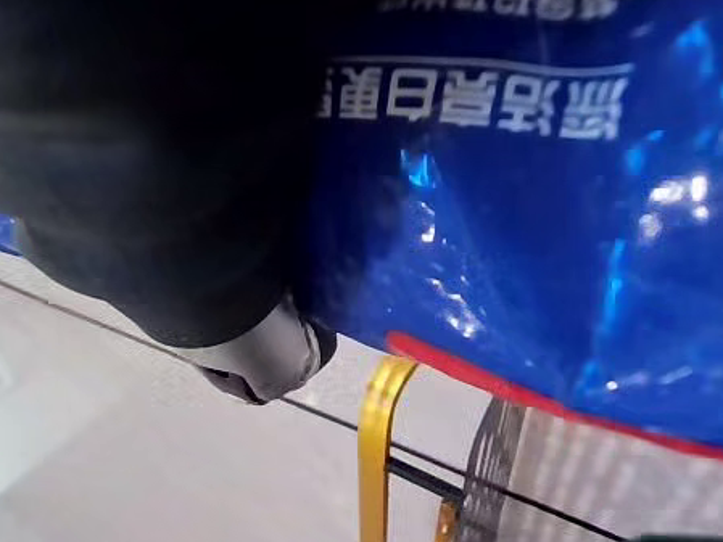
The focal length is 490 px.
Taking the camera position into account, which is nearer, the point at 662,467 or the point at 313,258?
the point at 313,258

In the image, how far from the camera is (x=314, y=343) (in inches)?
3.46

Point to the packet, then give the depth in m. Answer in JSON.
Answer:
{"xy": [615, 164], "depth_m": 0.055}

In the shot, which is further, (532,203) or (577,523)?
(577,523)

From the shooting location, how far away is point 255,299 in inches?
2.96

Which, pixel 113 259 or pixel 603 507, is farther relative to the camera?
pixel 603 507

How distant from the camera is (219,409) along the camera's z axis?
1.624 feet

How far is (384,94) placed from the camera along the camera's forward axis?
0.06 meters

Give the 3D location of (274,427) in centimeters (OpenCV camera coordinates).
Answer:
(-8.4, 15.1, 45.7)

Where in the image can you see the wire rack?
[384, 520]

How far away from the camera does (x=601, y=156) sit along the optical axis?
5.5cm

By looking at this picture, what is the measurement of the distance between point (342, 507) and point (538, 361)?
45.4cm

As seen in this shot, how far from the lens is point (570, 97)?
0.06m

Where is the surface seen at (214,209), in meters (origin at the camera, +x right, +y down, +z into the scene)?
(-0.018, -0.008, 0.061)

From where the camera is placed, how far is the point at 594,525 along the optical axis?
31.4cm

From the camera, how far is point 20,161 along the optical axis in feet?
0.17

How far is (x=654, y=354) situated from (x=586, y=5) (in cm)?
3.8

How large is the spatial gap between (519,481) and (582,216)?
1.062 feet

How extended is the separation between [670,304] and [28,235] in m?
0.08
